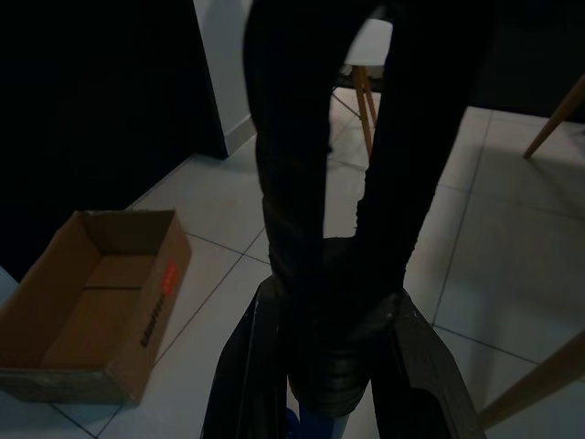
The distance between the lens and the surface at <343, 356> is 2.7 inches.
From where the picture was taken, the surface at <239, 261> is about 43.1 inches away.
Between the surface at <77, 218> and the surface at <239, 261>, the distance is 18.3 inches.
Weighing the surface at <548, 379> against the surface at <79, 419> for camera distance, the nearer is the surface at <548, 379>.
